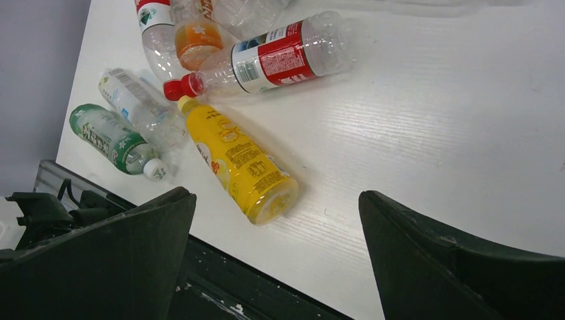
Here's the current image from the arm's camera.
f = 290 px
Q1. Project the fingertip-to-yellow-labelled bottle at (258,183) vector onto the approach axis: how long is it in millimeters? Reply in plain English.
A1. That'd be 91mm.

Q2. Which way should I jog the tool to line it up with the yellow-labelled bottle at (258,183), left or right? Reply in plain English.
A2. Easy: left.

